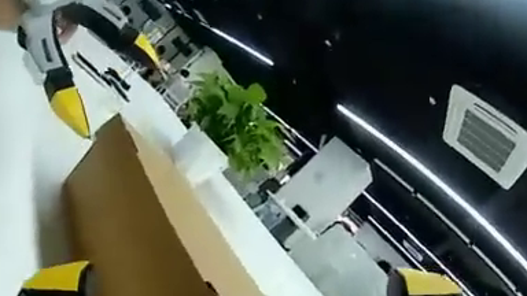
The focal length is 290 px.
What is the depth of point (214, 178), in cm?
115.2
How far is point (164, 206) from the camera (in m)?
0.21
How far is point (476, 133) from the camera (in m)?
1.87
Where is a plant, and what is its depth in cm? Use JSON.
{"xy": [229, 113], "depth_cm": 76.3}
